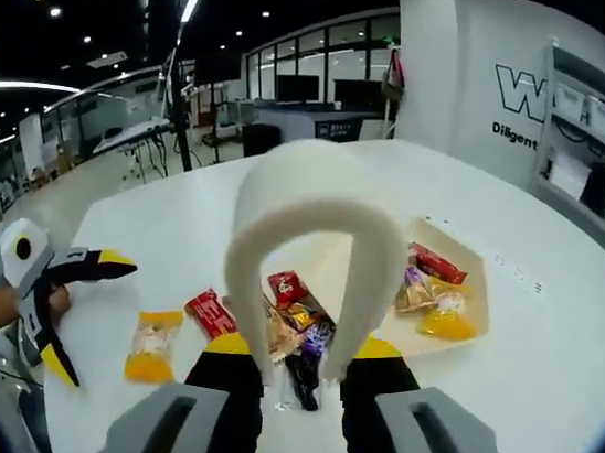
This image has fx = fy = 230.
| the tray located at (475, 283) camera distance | 8in |
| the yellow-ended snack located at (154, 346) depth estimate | 6in |
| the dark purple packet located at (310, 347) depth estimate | 7in |
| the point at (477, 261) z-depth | 9in |
